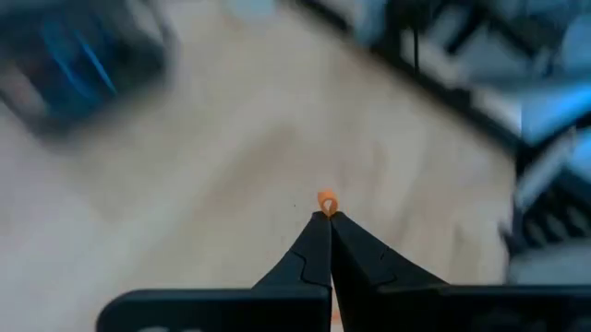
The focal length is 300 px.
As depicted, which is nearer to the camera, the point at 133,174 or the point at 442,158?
the point at 133,174

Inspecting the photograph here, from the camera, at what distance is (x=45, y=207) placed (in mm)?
287

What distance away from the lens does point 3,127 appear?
0.307 m

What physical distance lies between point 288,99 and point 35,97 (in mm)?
307

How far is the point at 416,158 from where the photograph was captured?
1.653 feet

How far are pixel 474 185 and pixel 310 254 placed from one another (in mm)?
546

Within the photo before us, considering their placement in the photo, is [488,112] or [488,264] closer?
[488,264]

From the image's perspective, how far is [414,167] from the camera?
19.34 inches

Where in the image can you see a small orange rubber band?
(327, 200)

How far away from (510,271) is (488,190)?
0.141 m

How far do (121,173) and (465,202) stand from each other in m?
0.505

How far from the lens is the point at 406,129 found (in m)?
0.529

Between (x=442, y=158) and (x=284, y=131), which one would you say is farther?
(x=442, y=158)

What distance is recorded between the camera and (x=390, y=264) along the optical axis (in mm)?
66

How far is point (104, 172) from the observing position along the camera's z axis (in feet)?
1.053

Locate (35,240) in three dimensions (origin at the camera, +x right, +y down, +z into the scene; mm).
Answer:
(-241, 66, 272)

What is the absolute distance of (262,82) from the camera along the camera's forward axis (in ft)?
1.523

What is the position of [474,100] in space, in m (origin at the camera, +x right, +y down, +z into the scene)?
(0.367, -0.142, 0.617)
